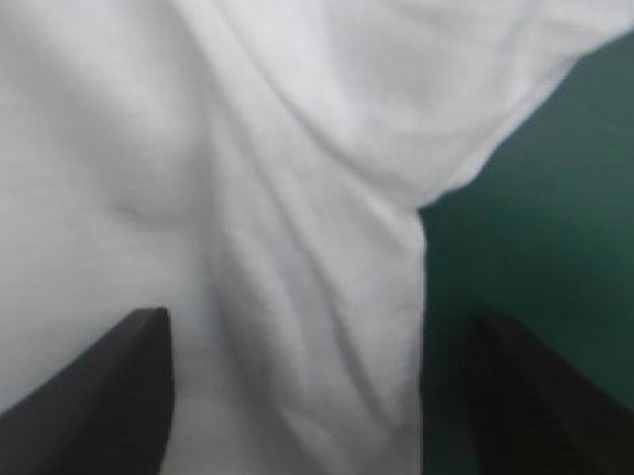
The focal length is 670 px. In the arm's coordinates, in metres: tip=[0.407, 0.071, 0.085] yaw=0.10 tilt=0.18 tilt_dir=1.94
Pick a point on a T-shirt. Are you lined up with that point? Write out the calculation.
T-shirt: pixel (193, 100)
Spot straight below the gripper: (322, 359)
Error right in the picture ≈ -0.022 m
Error up in the picture ≈ 0.046 m
Picture right, in the arm's axes = (cos(yaw), sin(yaw)) = (cos(0.10), sin(0.10)) = (0.995, 0.100)
Picture up, in the arm's axes = (-sin(yaw), cos(yaw)) = (-0.100, 0.995)
Move = error right × picture right + error up × picture up = -0.022 × (0.995, 0.100) + 0.046 × (-0.100, 0.995) = (-0.026, 0.044) m
Goal = tip + move = (0.407, 0.071) + (-0.026, 0.044) = (0.381, 0.115) m
Length of the move = √((-0.026)² + 0.044²) = 0.051 m
Lined up (within 0.02 m)? 0.051 ≥ 0.02, so no
